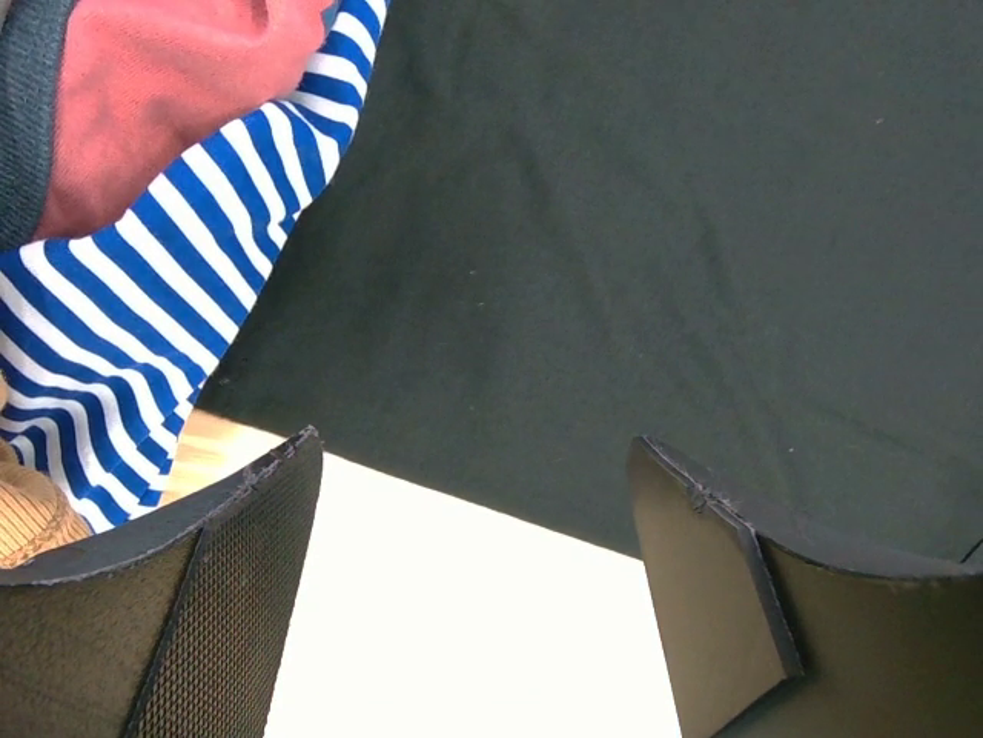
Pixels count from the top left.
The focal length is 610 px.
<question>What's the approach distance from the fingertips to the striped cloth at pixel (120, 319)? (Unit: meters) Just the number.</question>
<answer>0.015</answer>
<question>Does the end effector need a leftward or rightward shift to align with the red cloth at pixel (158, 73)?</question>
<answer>left</answer>
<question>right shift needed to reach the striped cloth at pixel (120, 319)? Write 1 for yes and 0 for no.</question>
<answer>0</answer>
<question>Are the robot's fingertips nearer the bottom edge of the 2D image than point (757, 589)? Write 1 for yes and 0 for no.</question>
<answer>0</answer>
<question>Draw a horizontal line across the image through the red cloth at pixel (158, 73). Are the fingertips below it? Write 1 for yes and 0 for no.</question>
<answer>1</answer>
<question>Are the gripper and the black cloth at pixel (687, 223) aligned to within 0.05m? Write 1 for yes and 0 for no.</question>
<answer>0</answer>
